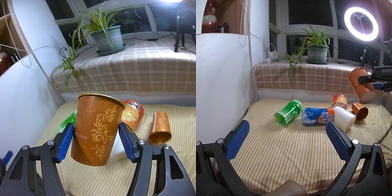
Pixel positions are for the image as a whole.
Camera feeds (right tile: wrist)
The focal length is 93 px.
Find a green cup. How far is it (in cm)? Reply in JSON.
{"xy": [288, 112], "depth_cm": 33.7}
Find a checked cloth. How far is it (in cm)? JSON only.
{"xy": [301, 76], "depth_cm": 47.4}
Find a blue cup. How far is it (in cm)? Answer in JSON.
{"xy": [315, 116], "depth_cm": 31.5}
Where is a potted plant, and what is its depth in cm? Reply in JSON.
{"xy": [317, 51], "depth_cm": 48.0}
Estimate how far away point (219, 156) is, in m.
0.044
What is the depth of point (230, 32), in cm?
38.8
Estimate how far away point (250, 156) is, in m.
0.222
